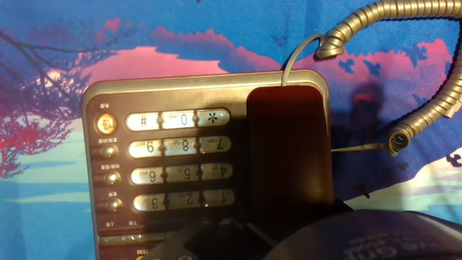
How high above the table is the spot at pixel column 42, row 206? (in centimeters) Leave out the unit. 0.0
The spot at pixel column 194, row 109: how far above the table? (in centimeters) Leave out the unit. 2.9
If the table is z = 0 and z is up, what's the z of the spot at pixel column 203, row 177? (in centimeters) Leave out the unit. 3.8
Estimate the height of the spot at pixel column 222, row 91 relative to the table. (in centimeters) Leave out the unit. 2.7
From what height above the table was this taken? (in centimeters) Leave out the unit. 24.8
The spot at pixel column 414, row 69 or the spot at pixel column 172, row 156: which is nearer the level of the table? spot at pixel column 414, row 69
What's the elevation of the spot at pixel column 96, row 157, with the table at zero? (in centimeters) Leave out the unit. 3.3
